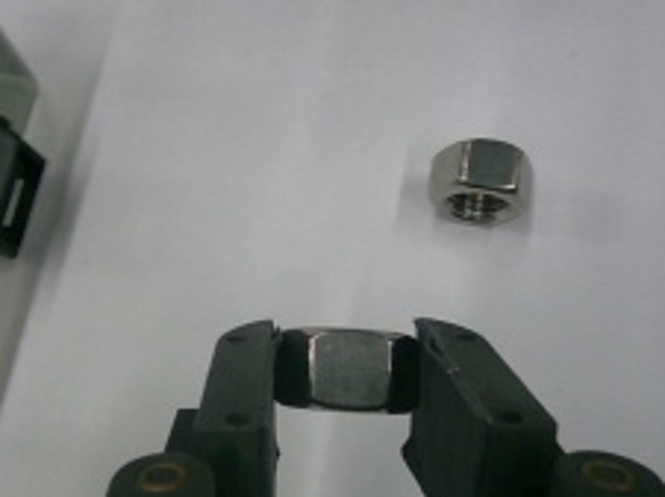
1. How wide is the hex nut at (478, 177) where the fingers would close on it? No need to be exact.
2 cm
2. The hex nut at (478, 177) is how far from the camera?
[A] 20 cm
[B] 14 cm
B
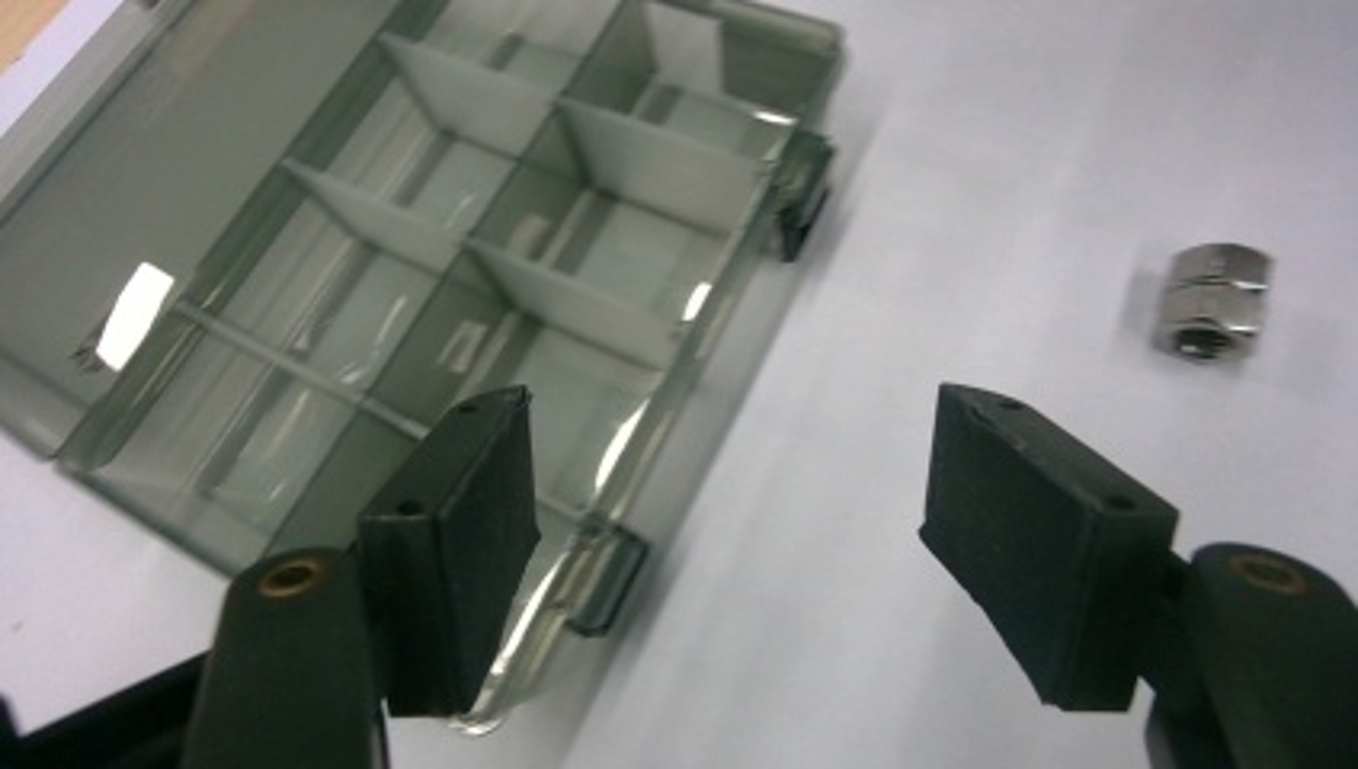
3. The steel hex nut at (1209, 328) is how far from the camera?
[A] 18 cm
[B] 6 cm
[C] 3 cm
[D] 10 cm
A
